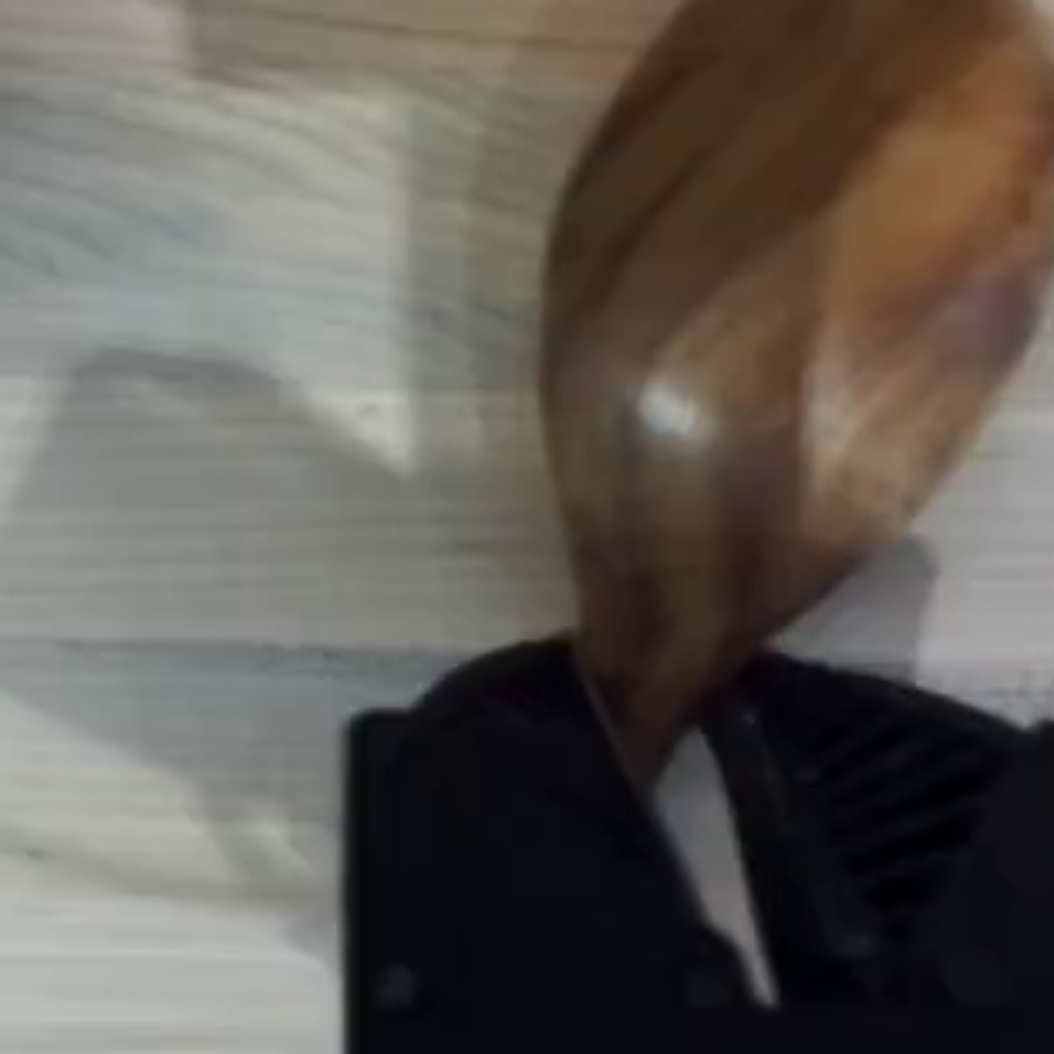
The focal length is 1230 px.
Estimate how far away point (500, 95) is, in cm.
17.2
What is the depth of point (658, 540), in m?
0.17
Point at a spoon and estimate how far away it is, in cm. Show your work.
Pixel: (819, 291)
Opposite edges: (556, 212), (960, 454)
Size in pixels = √((960 − 556)² + (454 − 212)²) = 471 px
True size ≈ 6.4 cm
Depth = focal length × true size / size in pixels = 1230 × 6.4 / 471 = 16.7 cm
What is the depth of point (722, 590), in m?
0.17
